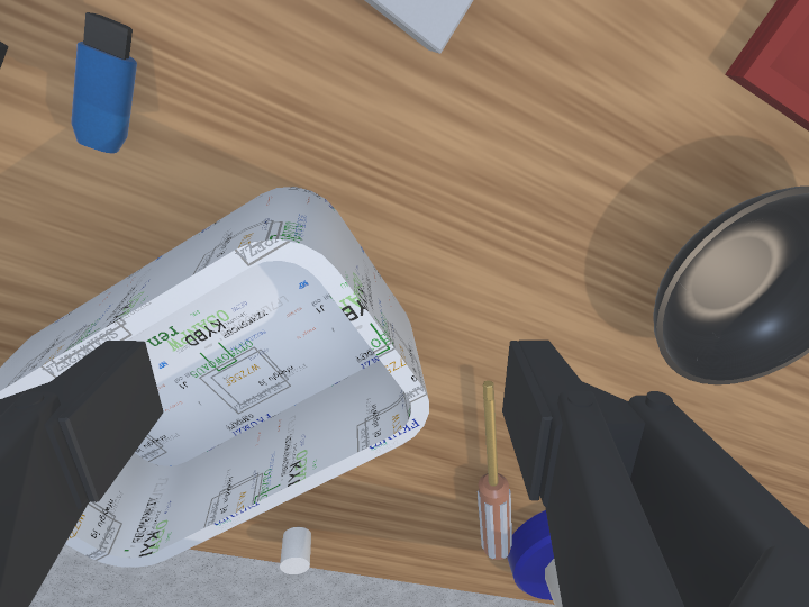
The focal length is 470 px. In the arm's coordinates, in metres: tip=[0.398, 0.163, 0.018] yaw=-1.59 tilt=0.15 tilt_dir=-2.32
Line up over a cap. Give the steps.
Cap: pixel (296, 551)
Spot straight below the gripper: (333, 291)
Gap right in the image ≈ -0.039 m
Gap up in the image ≈ -0.204 m
Image right, in the arm's axes = (cos(yaw), sin(yaw)) = (cos(-1.59), sin(-1.59)) = (-0.019, -1.000)
Image up, in the arm's axes = (-sin(yaw), cos(yaw)) = (1.000, -0.019)
Move = gap right × image right + gap up × image up = -0.039 × (-0.019, -1.000) + (-0.204) × (1.000, -0.019) = (-0.203, 0.043) m
New position = tip + move = (0.398, 0.163) + (-0.203, 0.043) = (0.195, 0.206) m
Length of the move = √((-0.203)² + 0.043²) = 0.208 m
Already lined up (within 0.02 m)? 0.208 ≥ 0.02, so no
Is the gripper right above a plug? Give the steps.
Plug: pixel (103, 84)
Spot straight below the gripper: (333, 291)
Gap right in the image ≈ -0.072 m
Gap up in the image ≈ 0.061 m
Image right, in the arm's axes = (cos(yaw), sin(yaw)) = (cos(-1.59), sin(-1.59)) = (-0.019, -1.000)
Image up, in the arm's axes = (-sin(yaw), cos(yaw)) = (1.000, -0.019)
Move = gap right × image right + gap up × image up = -0.072 × (-0.019, -1.000) + 0.061 × (1.000, -0.019) = (0.062, 0.071) m
New position = tip + move = (0.398, 0.163) + (0.062, 0.071) = (0.460, 0.234) m
Length of the move = √(0.062² + 0.071²) = 0.094 m
Lined up (within 0.02 m)? 0.094 ≥ 0.02, so no
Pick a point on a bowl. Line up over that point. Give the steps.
Bowl: pixel (739, 292)
Spot straight below the gripper: (333, 291)
Gap right in the image ≈ 0.207 m
Gap up in the image ≈ -0.043 m
Image right, in the arm's axes = (cos(yaw), sin(yaw)) = (cos(-1.59), sin(-1.59)) = (-0.019, -1.000)
Image up, in the arm's axes = (-sin(yaw), cos(yaw)) = (1.000, -0.019)
Move = gap right × image right + gap up × image up = 0.207 × (-0.019, -1.000) + (-0.043) × (1.000, -0.019) = (-0.047, -0.206) m
New position = tip + move = (0.398, 0.163) + (-0.047, -0.206) = (0.351, -0.043) m
Length of the move = √((-0.047)² + (-0.206)²) = 0.211 m
Already lined up (within 0.02 m)? 0.211 ≥ 0.02, so no
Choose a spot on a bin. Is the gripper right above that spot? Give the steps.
Bin: pixel (242, 374)
Spot straight below the gripper: (333, 291)
Gap right in the image ≈ -0.052 m
Gap up in the image ≈ -0.074 m
Image right, in the arm's axes = (cos(yaw), sin(yaw)) = (cos(-1.59), sin(-1.59)) = (-0.019, -1.000)
Image up, in the arm's axes = (-sin(yaw), cos(yaw)) = (1.000, -0.019)
Move = gap right × image right + gap up × image up = -0.052 × (-0.019, -1.000) + (-0.074) × (1.000, -0.019) = (-0.073, 0.053) m
New position = tip + move = (0.398, 0.163) + (-0.073, 0.053) = (0.325, 0.216) m
Length of the move = √((-0.073)² + 0.053²) = 0.090 m
Lined up (within 0.02 m)? 0.090 ≥ 0.02, so no
